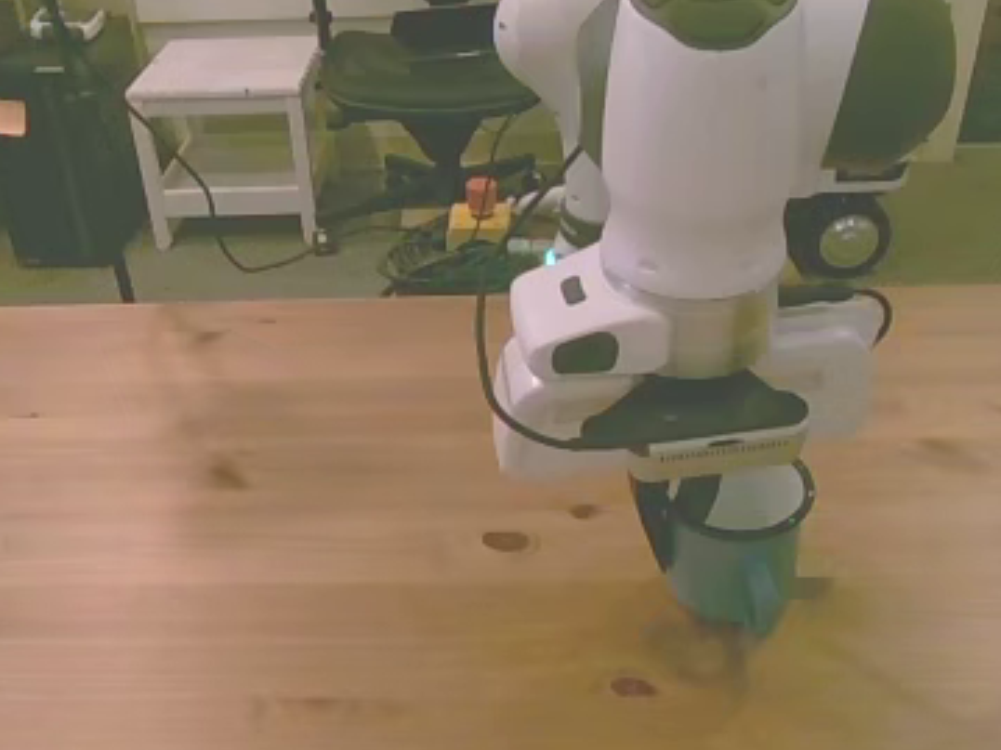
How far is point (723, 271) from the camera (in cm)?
48.8
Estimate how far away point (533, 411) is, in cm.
55.0
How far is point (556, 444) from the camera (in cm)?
57.2
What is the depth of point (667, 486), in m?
0.61
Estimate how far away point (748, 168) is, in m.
0.45
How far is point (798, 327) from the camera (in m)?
0.55
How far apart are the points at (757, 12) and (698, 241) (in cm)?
9.7
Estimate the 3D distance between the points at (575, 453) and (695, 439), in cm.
6.4
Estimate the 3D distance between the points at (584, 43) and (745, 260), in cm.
13.6
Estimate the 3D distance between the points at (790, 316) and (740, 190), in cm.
11.8
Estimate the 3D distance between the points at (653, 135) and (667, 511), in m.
0.25
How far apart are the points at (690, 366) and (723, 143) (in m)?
0.12
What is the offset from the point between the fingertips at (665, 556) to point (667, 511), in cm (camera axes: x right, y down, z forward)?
-0.6, -3.2, -3.9
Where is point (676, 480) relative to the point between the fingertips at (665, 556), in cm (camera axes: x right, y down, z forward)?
-0.4, -5.1, -5.4
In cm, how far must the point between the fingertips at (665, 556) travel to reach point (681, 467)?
8.3
